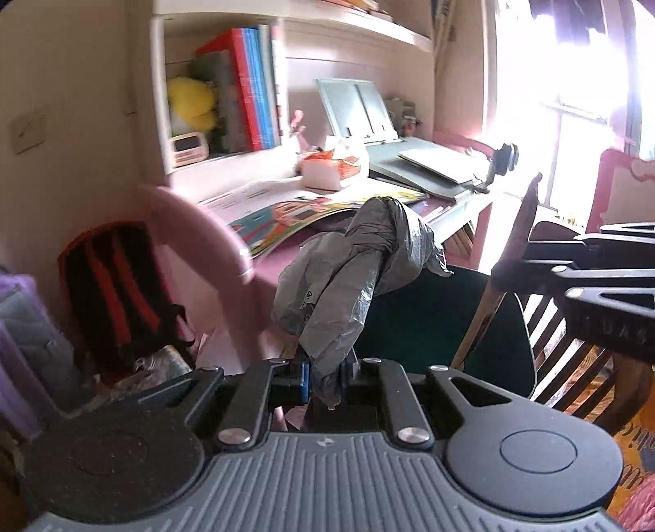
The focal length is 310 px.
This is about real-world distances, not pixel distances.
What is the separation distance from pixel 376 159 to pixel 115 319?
0.75 meters

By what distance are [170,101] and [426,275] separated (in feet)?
1.90

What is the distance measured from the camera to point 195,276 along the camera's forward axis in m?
0.84

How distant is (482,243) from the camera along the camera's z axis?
4.120 ft

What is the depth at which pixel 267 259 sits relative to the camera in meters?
0.40

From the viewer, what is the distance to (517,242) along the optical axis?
13.7cm

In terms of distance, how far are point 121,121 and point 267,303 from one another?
59.0 cm

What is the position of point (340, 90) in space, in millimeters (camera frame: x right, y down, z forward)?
(51, -570, 834)

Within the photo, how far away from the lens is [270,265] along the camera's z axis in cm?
38.3

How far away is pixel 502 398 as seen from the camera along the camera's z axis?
2.75 inches

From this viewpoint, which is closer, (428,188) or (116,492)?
(116,492)

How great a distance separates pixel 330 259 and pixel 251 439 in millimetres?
98

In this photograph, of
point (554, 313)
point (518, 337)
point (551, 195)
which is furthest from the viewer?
point (551, 195)

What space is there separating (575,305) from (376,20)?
1030 millimetres

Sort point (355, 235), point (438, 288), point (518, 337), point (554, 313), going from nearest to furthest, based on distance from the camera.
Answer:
point (355, 235) → point (518, 337) → point (438, 288) → point (554, 313)

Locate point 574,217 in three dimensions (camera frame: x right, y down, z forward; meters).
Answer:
(2.268, -0.503, 2.038)

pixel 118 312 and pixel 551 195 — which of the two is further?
pixel 551 195

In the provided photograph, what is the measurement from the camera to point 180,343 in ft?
2.42

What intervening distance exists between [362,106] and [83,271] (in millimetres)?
942

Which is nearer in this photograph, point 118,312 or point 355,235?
point 355,235

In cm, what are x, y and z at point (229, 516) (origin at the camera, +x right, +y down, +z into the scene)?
(-1.6, 4.0, 3.7)

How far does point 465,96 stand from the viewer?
41.66 inches

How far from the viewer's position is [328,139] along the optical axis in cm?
54.7
